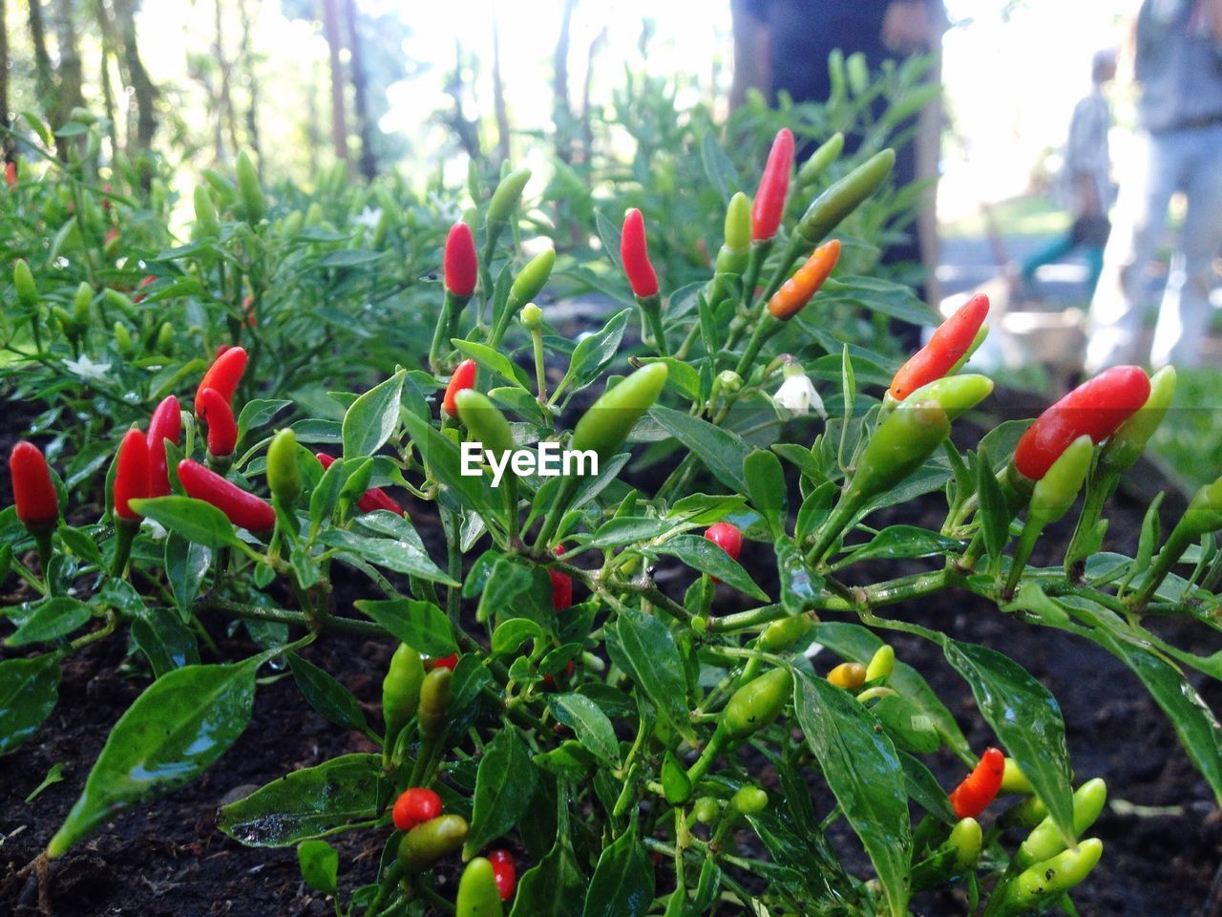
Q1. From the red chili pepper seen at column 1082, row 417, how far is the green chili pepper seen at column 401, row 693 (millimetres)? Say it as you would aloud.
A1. One hundred forty-five millimetres

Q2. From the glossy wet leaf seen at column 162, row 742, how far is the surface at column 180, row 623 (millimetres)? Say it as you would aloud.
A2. Twenty-eight millimetres

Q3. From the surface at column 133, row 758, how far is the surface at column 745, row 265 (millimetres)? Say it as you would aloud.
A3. One hundred seventy-six millimetres

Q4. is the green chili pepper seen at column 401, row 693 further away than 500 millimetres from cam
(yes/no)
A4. No

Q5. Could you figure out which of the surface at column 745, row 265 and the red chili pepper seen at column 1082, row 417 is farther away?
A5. The surface at column 745, row 265

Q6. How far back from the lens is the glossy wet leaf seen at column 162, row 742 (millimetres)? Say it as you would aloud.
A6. Two hundred fifty-five millimetres

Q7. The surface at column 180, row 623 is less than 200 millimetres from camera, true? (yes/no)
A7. No

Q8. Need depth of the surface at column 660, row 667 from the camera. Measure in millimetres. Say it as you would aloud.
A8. Two hundred sixty-five millimetres

